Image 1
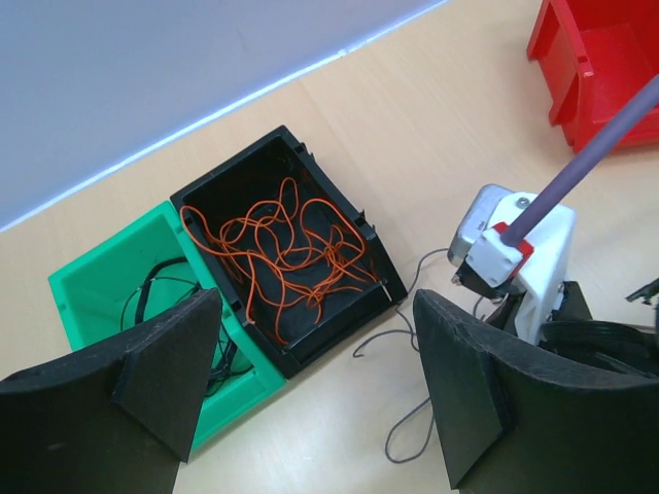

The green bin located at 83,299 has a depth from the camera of 34.4cm.
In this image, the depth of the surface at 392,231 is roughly 38.3cm.
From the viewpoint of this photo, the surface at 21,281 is 43.5cm away.
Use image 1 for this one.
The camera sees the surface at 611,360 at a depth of 18.6cm.
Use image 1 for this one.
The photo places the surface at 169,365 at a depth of 10.3cm.
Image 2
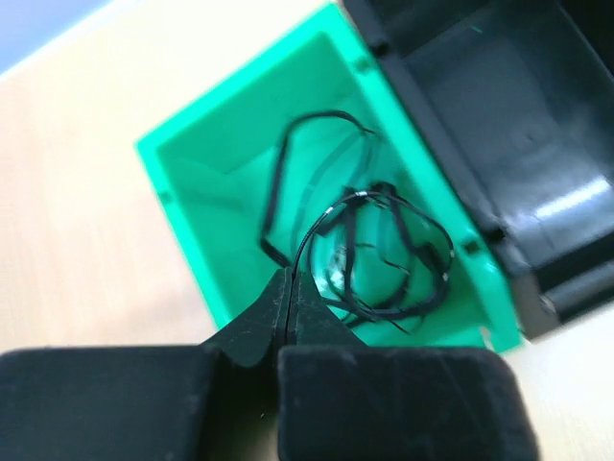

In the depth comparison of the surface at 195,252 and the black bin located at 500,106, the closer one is the surface at 195,252.
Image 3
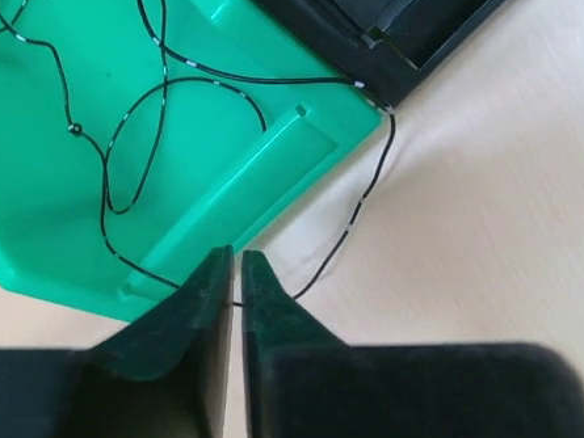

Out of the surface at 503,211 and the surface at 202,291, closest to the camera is the surface at 202,291.
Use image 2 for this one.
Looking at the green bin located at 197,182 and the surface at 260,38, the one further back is the surface at 260,38.
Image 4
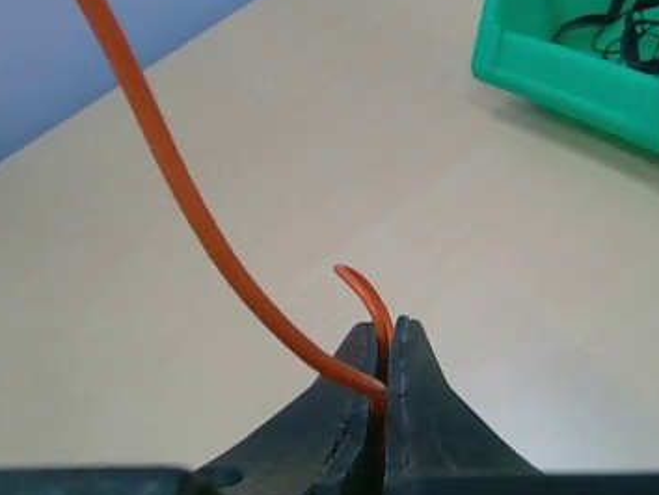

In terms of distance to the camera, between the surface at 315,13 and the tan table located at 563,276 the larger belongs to the surface at 315,13.
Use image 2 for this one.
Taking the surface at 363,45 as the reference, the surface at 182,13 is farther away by 11.8cm.
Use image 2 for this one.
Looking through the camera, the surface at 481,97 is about 21.6cm away.
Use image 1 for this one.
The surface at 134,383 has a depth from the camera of 8.5cm.
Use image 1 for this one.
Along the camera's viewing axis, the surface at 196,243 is 32.4cm out.
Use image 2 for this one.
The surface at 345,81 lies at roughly 21.3cm from the camera.
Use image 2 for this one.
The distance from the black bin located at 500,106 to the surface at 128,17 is 28.2cm.
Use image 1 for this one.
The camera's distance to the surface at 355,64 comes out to 47.4cm.
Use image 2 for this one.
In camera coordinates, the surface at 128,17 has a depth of 29.3cm.
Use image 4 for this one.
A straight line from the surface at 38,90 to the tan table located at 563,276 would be 49.8cm long.
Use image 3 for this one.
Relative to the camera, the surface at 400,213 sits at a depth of 19.9cm.
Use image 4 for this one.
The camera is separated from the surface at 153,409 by 35.7cm.
